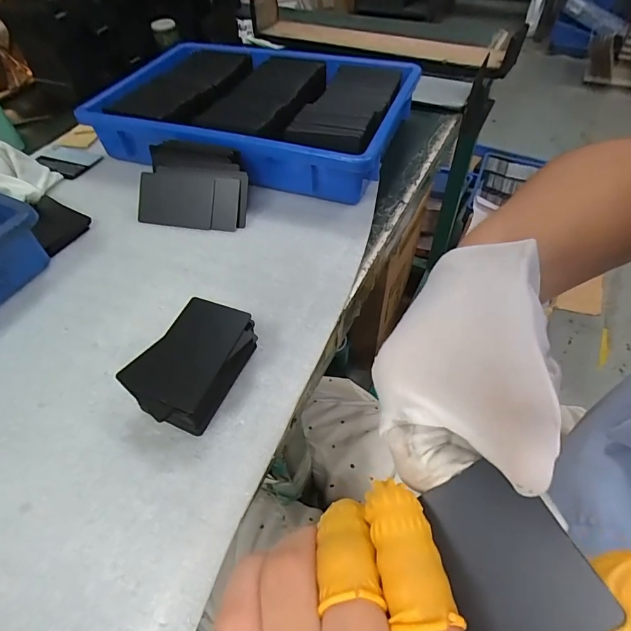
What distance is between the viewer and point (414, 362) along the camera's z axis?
15.4 centimetres

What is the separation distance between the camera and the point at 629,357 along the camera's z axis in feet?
3.824

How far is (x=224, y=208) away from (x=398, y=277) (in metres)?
0.682

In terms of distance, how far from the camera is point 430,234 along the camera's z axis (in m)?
1.145

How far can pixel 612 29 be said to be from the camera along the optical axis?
2001 millimetres

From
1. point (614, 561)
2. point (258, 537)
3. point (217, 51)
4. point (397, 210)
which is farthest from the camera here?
point (217, 51)

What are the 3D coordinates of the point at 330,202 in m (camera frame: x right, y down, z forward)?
(0.017, -0.124, 0.440)

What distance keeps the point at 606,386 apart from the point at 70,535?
50.99 inches

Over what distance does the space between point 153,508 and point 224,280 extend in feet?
0.658

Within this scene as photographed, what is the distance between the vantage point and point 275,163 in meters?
0.421

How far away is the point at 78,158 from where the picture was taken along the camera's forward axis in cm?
50.4

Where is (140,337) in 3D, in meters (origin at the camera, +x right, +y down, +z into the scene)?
(-0.149, 0.019, 0.341)

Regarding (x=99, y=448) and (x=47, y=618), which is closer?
(x=47, y=618)

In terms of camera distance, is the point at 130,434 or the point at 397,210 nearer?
the point at 130,434

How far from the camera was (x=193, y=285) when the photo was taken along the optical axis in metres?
0.376

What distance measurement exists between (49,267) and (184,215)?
0.459 ft

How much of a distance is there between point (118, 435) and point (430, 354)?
24.3cm

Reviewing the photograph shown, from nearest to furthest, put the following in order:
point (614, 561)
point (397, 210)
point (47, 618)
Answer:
point (614, 561) < point (47, 618) < point (397, 210)

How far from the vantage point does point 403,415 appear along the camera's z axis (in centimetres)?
14.4

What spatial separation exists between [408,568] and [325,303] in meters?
0.256

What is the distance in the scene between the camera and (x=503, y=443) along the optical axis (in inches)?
4.98

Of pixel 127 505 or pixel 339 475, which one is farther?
pixel 339 475

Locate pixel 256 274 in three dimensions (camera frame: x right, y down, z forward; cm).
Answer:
(-5.6, -3.9, 37.9)
